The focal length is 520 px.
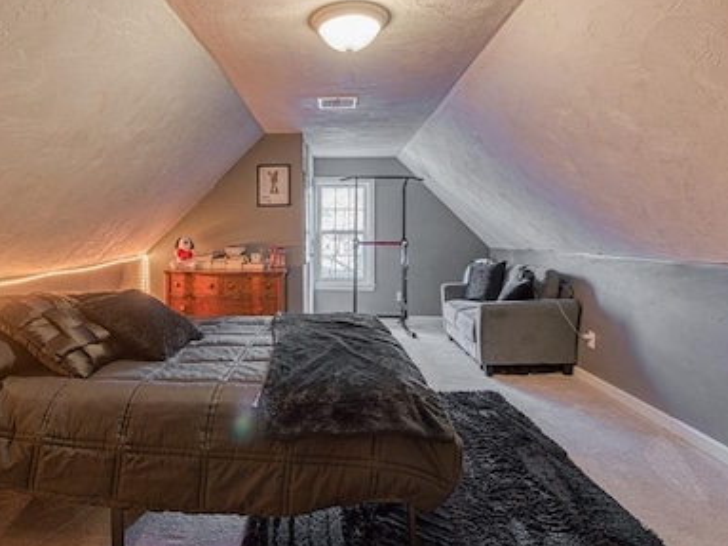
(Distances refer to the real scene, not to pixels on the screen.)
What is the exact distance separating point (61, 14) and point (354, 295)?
554 cm

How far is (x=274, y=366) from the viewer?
2341 mm

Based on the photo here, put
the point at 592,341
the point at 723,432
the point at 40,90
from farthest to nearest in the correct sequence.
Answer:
the point at 592,341 > the point at 723,432 > the point at 40,90

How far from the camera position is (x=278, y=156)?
5.10m

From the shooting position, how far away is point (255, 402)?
201 cm

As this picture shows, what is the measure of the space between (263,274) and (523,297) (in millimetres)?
2435

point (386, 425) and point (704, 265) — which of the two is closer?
point (386, 425)

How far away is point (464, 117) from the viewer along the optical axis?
3.95 m

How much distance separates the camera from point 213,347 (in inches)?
108

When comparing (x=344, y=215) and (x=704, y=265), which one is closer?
(x=704, y=265)

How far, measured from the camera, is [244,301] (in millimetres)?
4778

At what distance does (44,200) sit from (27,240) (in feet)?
1.33

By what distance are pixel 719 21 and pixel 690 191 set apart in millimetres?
1099

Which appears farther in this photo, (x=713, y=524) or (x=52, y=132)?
(x=713, y=524)

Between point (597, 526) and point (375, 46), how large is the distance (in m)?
2.50

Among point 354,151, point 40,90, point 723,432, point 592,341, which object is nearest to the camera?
point 40,90

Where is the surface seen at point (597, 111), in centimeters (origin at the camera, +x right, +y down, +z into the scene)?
(110, -79, 261)

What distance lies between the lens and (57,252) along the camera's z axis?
11.0 feet

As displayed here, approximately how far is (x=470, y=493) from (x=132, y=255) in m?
3.74

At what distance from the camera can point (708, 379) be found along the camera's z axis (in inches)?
133

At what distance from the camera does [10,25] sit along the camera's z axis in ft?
4.93

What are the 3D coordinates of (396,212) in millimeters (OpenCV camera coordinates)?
(410, -883, 7396)

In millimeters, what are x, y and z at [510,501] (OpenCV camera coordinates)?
(663, 1059, 2665)
